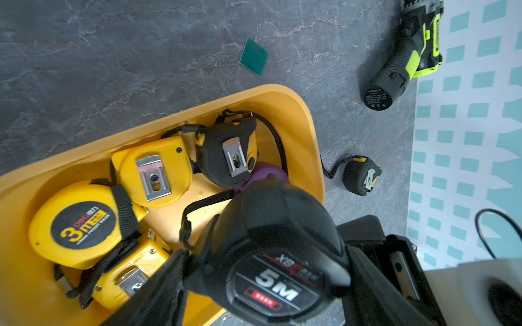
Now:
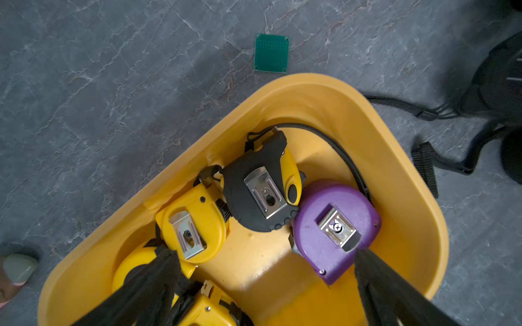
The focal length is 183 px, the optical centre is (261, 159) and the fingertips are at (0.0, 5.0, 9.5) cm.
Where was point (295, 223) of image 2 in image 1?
[245, 186]
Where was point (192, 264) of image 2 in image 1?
[144, 209]
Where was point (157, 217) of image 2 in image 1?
[115, 156]
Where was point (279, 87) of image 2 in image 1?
[272, 89]
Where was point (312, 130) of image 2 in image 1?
[267, 124]
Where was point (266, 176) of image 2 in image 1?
[238, 146]
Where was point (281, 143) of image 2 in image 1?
[253, 125]
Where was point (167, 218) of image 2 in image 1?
[132, 159]
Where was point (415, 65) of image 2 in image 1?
[324, 109]
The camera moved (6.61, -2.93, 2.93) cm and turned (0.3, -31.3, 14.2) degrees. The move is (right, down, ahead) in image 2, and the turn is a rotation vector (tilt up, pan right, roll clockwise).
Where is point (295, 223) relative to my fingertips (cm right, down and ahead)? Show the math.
Same point in image 1: (245, 186)
Lens distortion: small
Without the rotation = (245, 186) rotated by (-0.3, 31.3, -14.2) degrees = (359, 180)
Parallax in x = 359 - 295 = 64 px
Pixels from centre = 359 - 261 = 98 px
Depth = (focal length × move right - pixels from centre × move ahead) / parallax = (183 × 6.61 - 98 × 2.93) / 64 = (1209.63 - 287.14) / 64 = 922.49 / 64 = 14.4 cm
Right of the camera ≈ 2.7 cm
Down from the camera ≈ 4.8 cm
Offset = (right, down, depth) - fingertips = (2.7, 4.8, 14.4) - (0.0, 5.0, 9.5) = (2.7, -0.2, 4.9) cm
Between the fingers? no
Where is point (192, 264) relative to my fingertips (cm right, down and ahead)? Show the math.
Same point in image 1: (144, 209)
Lens distortion: small
Without the rotation = (144, 209) rotated by (-0.3, 31.3, -14.2) degrees = (269, 215)
Parallax in x = 269 - 192 = 77 px
Pixels from centre = 269 - 261 = 8 px
Depth = (focal length × move right - pixels from centre × move ahead) / parallax = (183 × 6.61 - 8 × 2.93) / 77 = (1209.63 - 23.44) / 77 = 1186.19 / 77 = 15.4 cm
Right of the camera ≈ -5.9 cm
Down from the camera ≈ 8.3 cm
Offset = (right, down, depth) - fingertips = (-5.9, 8.3, 15.4) - (0.0, 5.0, 9.5) = (-5.9, 3.3, 5.9) cm
Between the fingers? no
